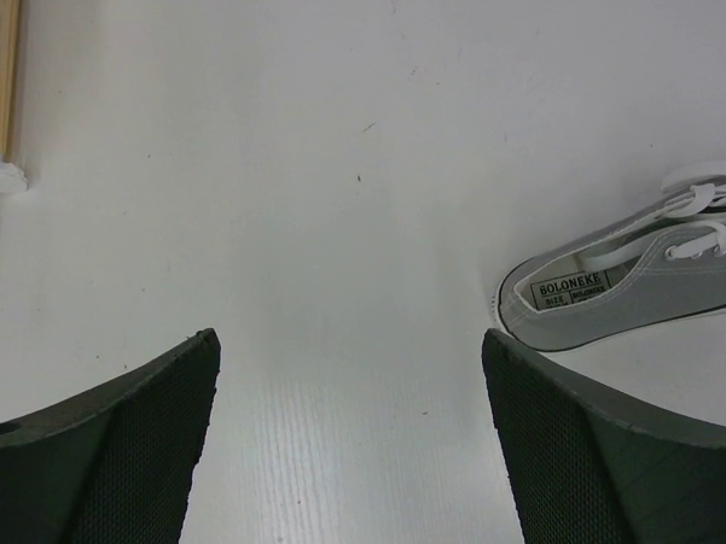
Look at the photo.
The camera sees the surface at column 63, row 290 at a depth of 0.41 m.
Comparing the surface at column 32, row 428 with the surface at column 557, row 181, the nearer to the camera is the surface at column 32, row 428.
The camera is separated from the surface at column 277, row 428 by 0.34 m.
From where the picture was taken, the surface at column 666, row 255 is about 0.26 m away.
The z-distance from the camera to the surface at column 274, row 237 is 0.38 m.
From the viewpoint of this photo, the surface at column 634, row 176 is 0.35 m away.
